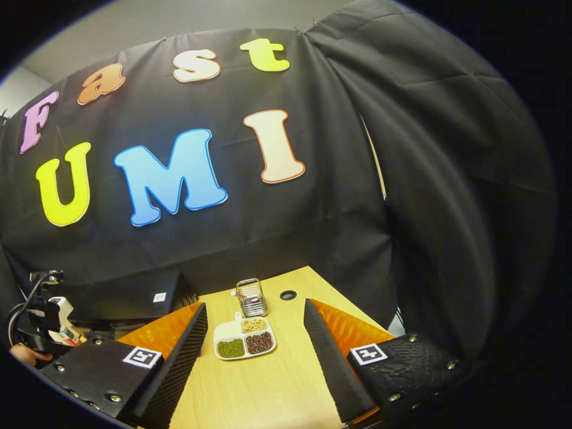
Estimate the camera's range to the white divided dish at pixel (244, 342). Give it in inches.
15.7 inches.
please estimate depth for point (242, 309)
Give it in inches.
20.3 inches.
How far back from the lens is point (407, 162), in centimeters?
64.7 centimeters.
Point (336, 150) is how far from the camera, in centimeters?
75.7 centimeters.
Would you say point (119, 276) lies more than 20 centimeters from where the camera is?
Yes.
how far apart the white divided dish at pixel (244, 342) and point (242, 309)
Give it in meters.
0.128 meters.
